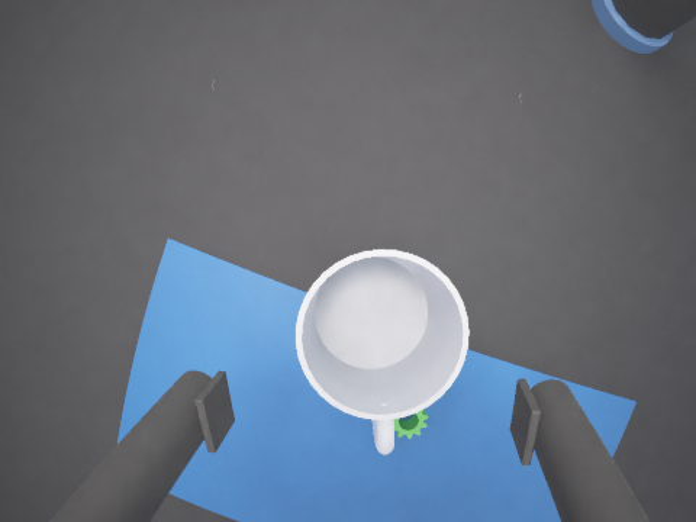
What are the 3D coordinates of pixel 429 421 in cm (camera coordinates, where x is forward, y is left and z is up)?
(30.2, -6.0, -12.1)

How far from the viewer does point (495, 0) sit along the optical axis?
30.2 centimetres

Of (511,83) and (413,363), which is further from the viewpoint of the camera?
(511,83)

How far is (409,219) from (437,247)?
0.03m

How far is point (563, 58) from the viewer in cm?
30.3

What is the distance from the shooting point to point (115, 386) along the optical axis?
0.987ft

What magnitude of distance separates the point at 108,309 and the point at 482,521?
1.151 feet

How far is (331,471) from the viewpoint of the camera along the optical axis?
0.30 metres

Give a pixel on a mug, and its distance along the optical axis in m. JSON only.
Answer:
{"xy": [382, 337], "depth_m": 0.297}

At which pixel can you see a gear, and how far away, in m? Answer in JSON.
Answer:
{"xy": [411, 425], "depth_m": 0.289}

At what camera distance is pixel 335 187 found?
0.990ft

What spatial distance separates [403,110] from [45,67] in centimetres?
33.0

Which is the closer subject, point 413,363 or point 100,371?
point 413,363

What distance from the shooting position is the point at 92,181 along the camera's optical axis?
0.30 meters

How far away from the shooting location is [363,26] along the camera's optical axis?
301 millimetres

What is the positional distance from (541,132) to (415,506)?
0.32 metres

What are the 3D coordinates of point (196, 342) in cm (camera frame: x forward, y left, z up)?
(30.0, 11.3, -6.0)

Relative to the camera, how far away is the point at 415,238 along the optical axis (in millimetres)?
302
